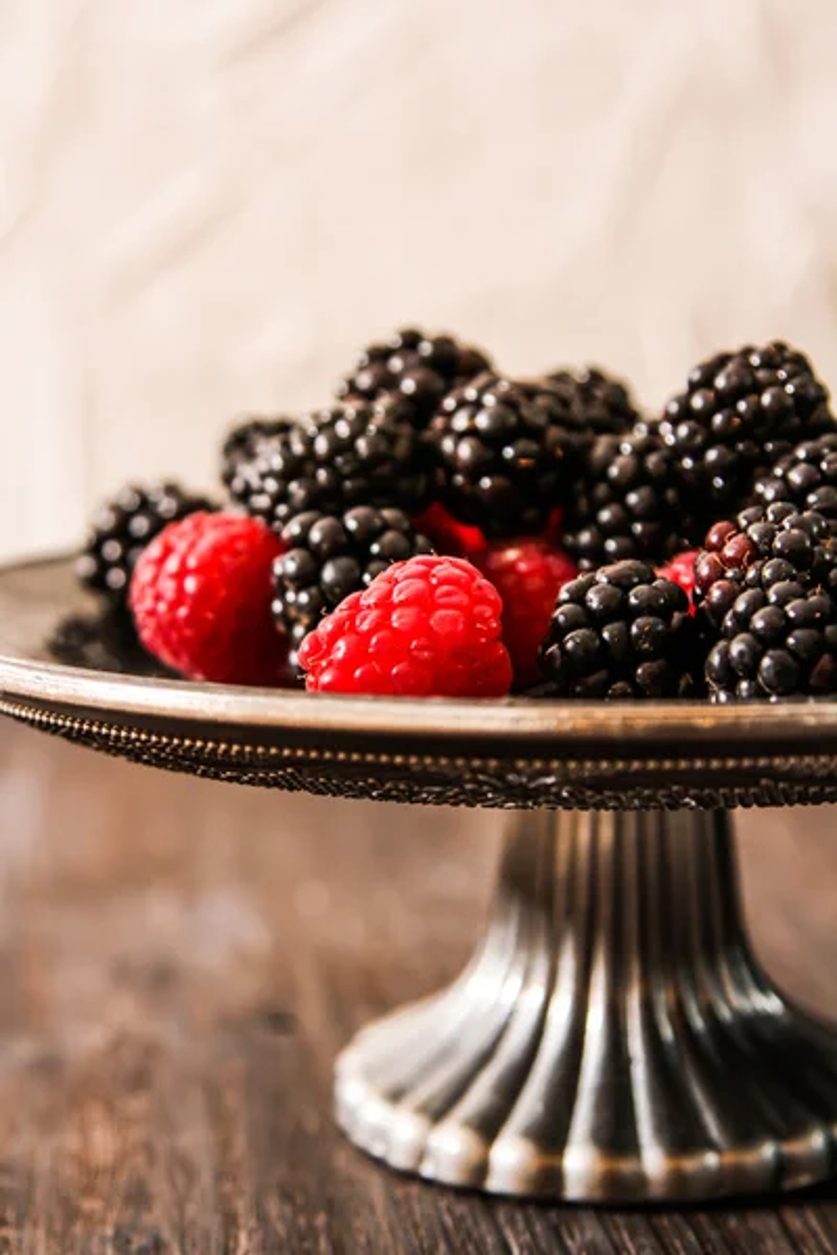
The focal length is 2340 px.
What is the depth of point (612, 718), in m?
0.227
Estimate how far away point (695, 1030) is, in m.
0.297
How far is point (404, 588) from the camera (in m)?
0.261
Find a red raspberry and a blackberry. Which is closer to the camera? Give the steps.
Red raspberry: pixel (413, 634), depth ≈ 25.7 cm
Blackberry: pixel (333, 467), depth ≈ 29.1 cm
Comparison: 25.7 < 29.1
Closer to the camera: red raspberry
